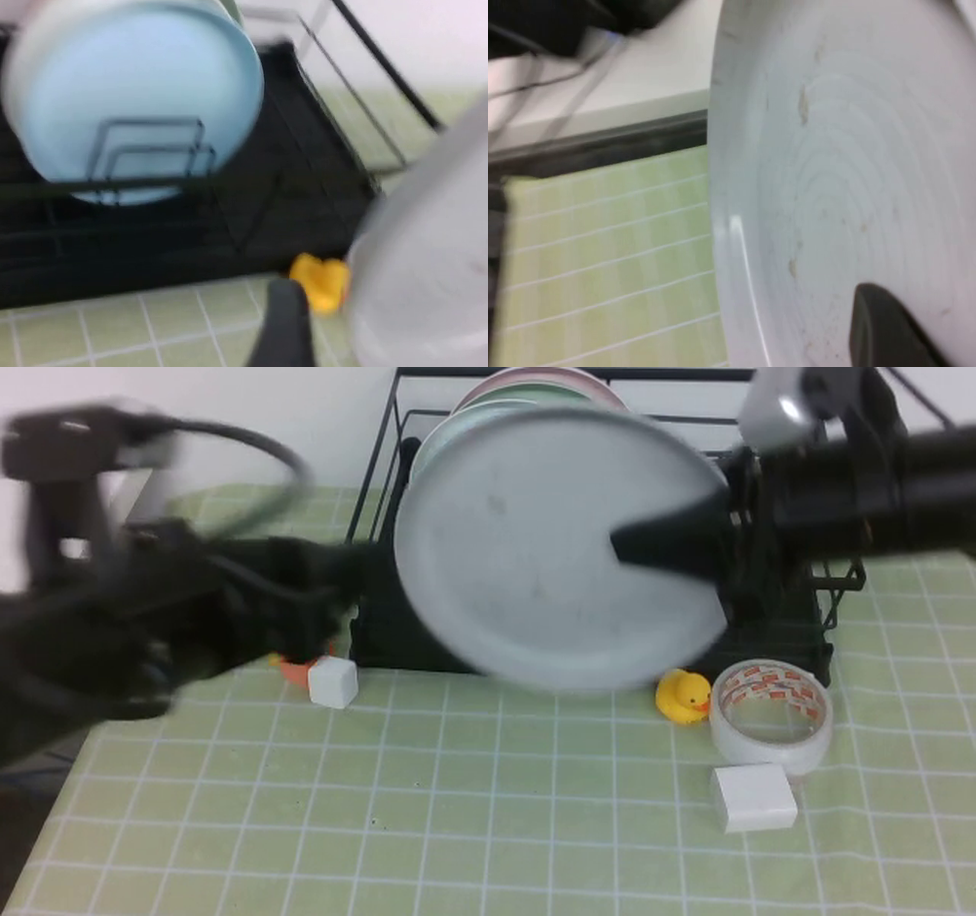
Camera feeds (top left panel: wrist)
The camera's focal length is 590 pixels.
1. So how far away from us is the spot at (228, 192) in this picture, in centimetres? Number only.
55
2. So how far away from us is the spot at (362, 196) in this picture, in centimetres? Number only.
63
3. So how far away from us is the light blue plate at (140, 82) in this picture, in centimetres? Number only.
45
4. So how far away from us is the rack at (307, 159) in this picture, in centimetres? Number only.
66
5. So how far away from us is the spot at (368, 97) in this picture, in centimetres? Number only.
80
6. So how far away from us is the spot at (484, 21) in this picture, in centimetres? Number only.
82
